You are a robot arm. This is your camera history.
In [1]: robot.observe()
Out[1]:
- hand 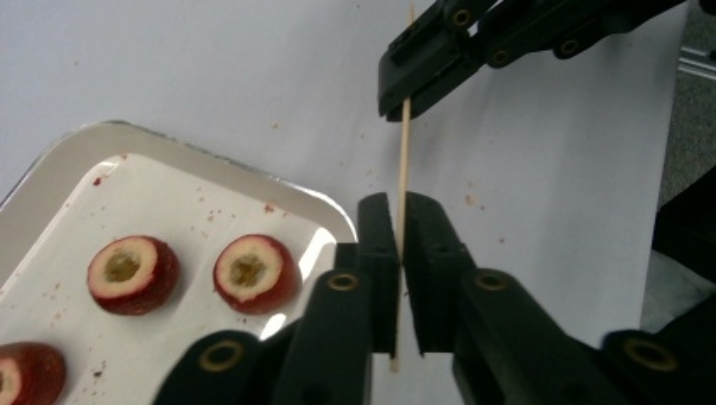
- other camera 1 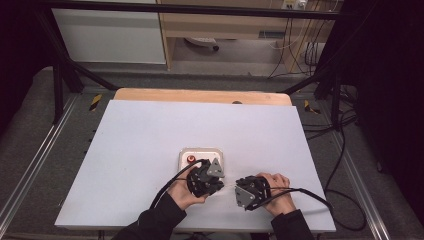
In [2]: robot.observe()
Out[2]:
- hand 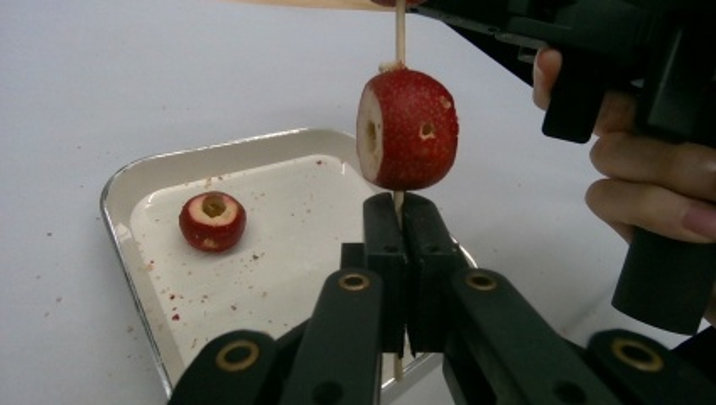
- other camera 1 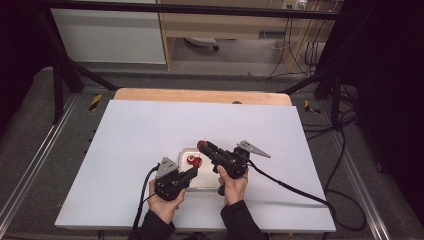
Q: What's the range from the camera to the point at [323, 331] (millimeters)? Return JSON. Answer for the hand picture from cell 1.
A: {"value_mm": 53}
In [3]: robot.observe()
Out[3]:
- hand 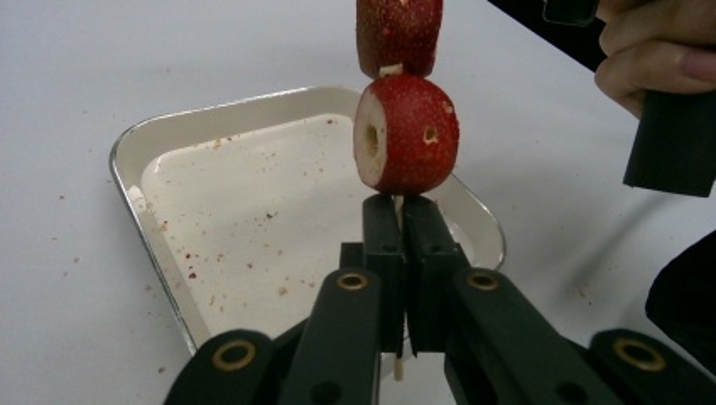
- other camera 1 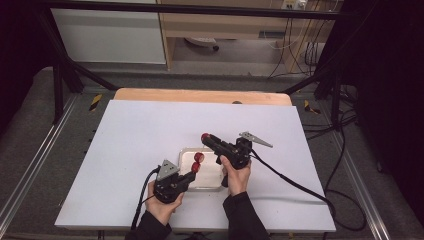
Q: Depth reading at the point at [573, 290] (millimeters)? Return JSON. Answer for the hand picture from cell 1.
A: {"value_mm": 154}
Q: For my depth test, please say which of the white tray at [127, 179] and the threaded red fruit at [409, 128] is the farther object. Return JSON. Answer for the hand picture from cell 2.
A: {"value": "white tray"}
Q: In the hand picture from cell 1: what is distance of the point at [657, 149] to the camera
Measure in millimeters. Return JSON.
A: {"value_mm": 176}
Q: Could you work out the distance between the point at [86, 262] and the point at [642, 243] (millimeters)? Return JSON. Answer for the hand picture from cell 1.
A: {"value_mm": 245}
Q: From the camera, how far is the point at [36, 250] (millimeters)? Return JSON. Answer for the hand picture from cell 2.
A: {"value_mm": 155}
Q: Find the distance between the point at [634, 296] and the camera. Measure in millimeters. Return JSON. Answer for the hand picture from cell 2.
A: {"value_mm": 123}
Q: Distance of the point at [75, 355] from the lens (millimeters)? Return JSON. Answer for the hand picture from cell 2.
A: {"value_mm": 133}
